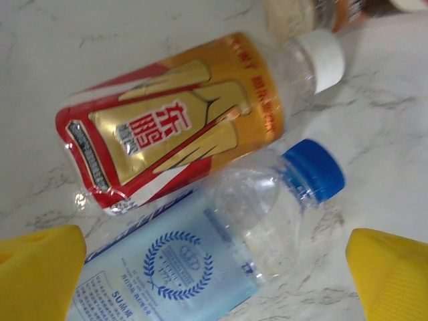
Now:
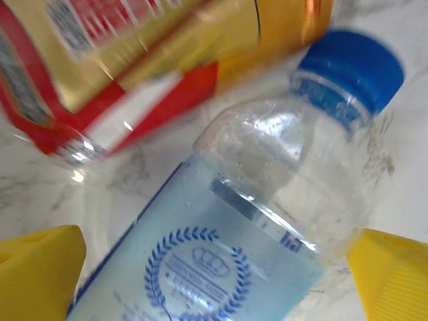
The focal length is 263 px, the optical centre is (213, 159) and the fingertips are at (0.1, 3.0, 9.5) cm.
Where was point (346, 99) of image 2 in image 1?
[303, 185]
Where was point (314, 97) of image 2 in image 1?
[285, 177]
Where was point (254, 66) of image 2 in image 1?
[234, 158]
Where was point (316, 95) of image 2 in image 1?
[287, 177]
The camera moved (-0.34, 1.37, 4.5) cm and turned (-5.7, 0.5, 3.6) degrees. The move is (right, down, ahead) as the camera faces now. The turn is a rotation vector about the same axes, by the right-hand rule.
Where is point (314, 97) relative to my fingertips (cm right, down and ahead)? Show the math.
Match in image 1: (285, 177)
Lens distortion: small
Without the rotation = (285, 177) rotated by (5.7, -0.5, -3.6) degrees = (283, 146)
Shift in y = 146 - 97 = 49 px
Pixels from centre = 146 - 159 = -13 px
Depth = (focal length * move down - pixels from centre * move ahead) / shift = (263 * 1.37 - (-13) * 4.5) / 49 = (360.31 - (-58.5)) / 49 = 418.81 / 49 = 8.5 cm
Right of the camera = (x - centre x) * depth / focal length = (314 - 213) * 8.5 / 263 = 3.3 cm
Down from the camera = (y - centre y) * depth / focal length = (97 - 159) * 8.5 / 263 = -2.0 cm
Offset = (right, down, depth) - fingertips = (3.3, -2.0, 8.5) - (0.1, 3.0, 9.5) = (3.2, -5.0, -1.0) cm
Would the fingertips close on that exact spot? no
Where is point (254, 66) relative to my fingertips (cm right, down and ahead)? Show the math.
Match in image 1: (234, 158)
Lens distortion: small
Without the rotation = (234, 158) rotated by (5.7, -0.5, -3.6) degrees = (231, 131)
Shift in y = 131 - 66 = 65 px
Pixels from centre = 131 - 159 = -28 px
Depth = (focal length * move down - pixels from centre * move ahead) / shift = (263 * 1.37 - (-28) * 4.5) / 65 = (360.31 - (-126)) / 65 = 486.31 / 65 = 7.5 cm
Right of the camera = (x - centre x) * depth / focal length = (254 - 213) * 7.5 / 263 = 1.2 cm
Down from the camera = (y - centre y) * depth / focal length = (66 - 159) * 7.5 / 263 = -2.7 cm
Offset = (right, down, depth) - fingertips = (1.2, -2.7, 7.5) - (0.1, 3.0, 9.5) = (1.1, -5.7, -2.0) cm
Would the fingertips close on that exact spot? no
